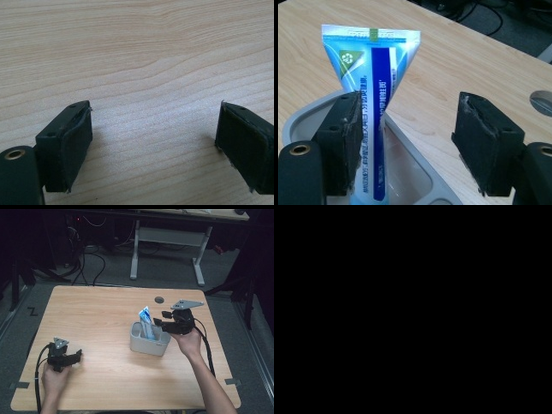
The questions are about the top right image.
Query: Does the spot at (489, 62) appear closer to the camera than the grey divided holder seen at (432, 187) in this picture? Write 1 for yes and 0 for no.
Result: 0
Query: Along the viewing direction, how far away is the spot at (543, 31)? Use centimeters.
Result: 156.3 centimeters or so.
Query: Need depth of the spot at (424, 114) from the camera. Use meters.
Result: Approximately 0.324 meters.
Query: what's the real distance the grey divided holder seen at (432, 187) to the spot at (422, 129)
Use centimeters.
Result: About 16.0 centimeters.
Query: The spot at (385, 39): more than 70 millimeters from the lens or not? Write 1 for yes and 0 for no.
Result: 1
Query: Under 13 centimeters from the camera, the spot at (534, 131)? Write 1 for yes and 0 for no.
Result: 0
